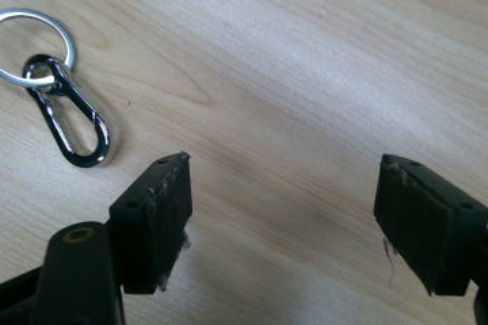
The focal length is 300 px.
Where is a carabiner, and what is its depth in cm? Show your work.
Location: (65, 87)
Endpoints: (37, 55), (97, 163)
Size in pixels = √((97 − 37)² + (163 − 55)²) = 124 px
Real size ≈ 4.7 cm
Depth = focal length × real size / size in pixels = 300 × 4.7 / 124 = 11.4 cm
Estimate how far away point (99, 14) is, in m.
0.121
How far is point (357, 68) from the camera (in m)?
0.127
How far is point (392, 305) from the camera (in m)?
0.127
